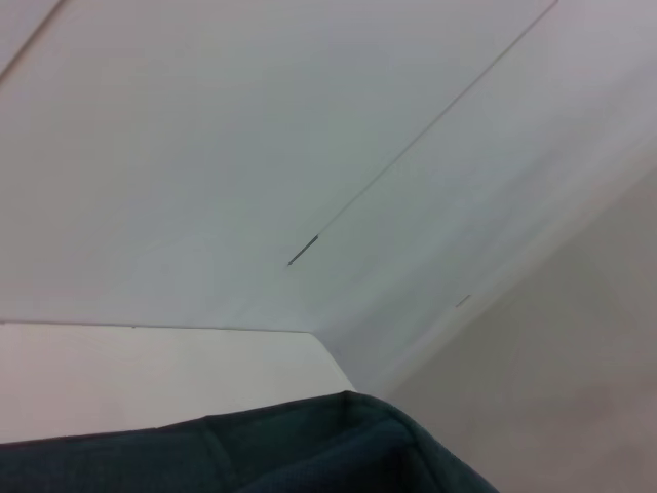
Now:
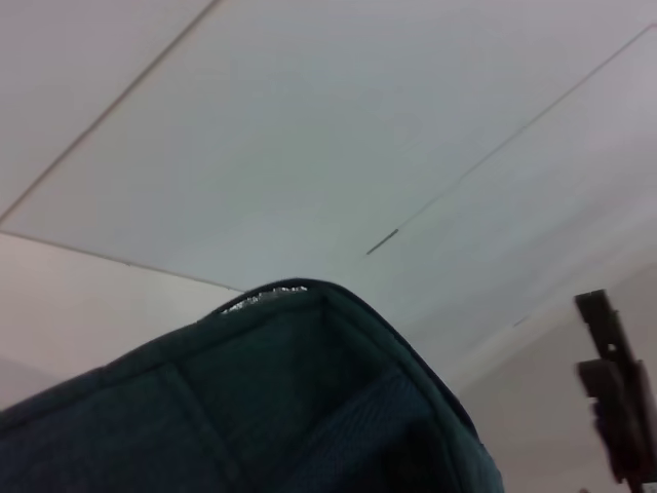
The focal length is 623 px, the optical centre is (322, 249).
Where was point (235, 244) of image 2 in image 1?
[130, 281]
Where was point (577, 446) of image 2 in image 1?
[528, 415]
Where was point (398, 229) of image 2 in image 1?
[316, 238]
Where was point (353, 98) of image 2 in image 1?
[236, 115]
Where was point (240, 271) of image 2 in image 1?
[143, 306]
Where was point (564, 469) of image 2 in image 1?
[518, 439]
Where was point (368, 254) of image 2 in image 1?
[287, 266]
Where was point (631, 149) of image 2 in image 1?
[549, 127]
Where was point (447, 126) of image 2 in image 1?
[349, 131]
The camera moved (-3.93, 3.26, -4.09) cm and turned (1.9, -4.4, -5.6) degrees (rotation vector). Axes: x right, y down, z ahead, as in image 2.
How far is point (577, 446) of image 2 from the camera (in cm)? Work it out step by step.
Same point in image 1: (528, 415)
Lens distortion: small
Corrected for the turn = (528, 415) rotated by (-1.9, 4.4, 5.6) degrees = (566, 465)
Parallax in y = 465 - 446 = 19 px
Pixels from centre = 465 - 249 = 216 px
Depth = (focal length * move down - pixels from centre * move ahead) / parallax = (623 * 3.26 - 216 * (-4.09)) / 19 = (2030.98 - (-883.44)) / 19 = 2914.42 / 19 = 153.4 cm
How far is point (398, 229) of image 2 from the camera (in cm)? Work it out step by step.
Same point in image 1: (316, 238)
Lens distortion: small
Corrected for the turn = (316, 238) rotated by (-1.9, 4.4, 5.6) degrees = (364, 260)
Parallax in x = 364 - 398 = -34 px
Pixels from centre = 364 - 322 = 42 px
Depth = (focal length * move right - pixels from centre * move ahead) / parallax = (623 * (-3.93) - 42 * (-4.09)) / (-34) = (-2448.39 - (-171.78)) / (-34) = -2276.61 / (-34) = 67.0 cm
